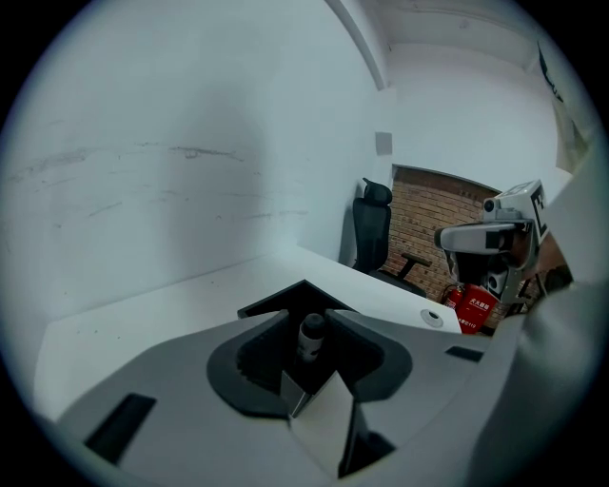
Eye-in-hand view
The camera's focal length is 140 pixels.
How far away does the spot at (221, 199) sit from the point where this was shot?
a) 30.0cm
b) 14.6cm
a) 30.0cm
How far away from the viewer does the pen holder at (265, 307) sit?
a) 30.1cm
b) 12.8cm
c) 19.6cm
b) 12.8cm
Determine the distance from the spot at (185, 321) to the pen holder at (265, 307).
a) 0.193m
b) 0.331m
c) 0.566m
a) 0.193m
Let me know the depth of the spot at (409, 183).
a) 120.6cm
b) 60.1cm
a) 120.6cm
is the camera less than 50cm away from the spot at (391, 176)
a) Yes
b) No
b) No
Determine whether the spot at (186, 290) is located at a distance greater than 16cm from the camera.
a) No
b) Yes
b) Yes
